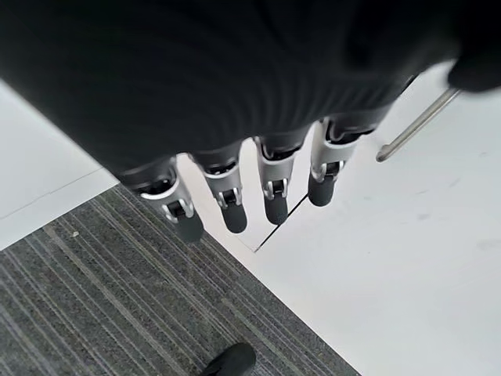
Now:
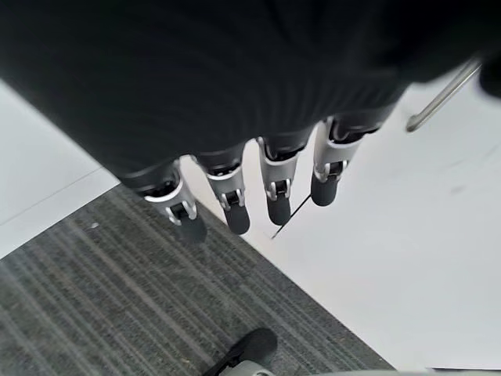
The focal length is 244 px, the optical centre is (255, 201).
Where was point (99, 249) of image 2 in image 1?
[78, 259]
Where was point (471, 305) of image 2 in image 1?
[439, 322]
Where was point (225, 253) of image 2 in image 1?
[207, 266]
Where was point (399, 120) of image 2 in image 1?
[373, 148]
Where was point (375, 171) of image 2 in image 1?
[352, 193]
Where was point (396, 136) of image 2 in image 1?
[370, 164]
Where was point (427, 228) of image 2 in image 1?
[398, 248]
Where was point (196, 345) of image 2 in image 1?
[173, 360]
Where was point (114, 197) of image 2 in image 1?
[98, 205]
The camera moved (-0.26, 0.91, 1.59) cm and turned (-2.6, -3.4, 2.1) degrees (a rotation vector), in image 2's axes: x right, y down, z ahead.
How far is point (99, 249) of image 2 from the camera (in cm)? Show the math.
Same point in image 1: (78, 259)
Lens distortion: small
With the camera's turn undone = (78, 259) rotated by (2.6, 3.4, -2.1) degrees = (103, 251)
Parallax in x = 103 − 99 = 4 px, too small to triangulate
Estimated depth ≈ 56.3 cm
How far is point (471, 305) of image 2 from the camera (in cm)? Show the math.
Same point in image 1: (439, 322)
Lens distortion: small
With the camera's turn undone = (439, 322) rotated by (2.6, 3.4, -2.1) degrees = (463, 307)
Parallax in x = 463 − 471 = -8 px, too small to triangulate
Estimated depth ≈ 42.6 cm
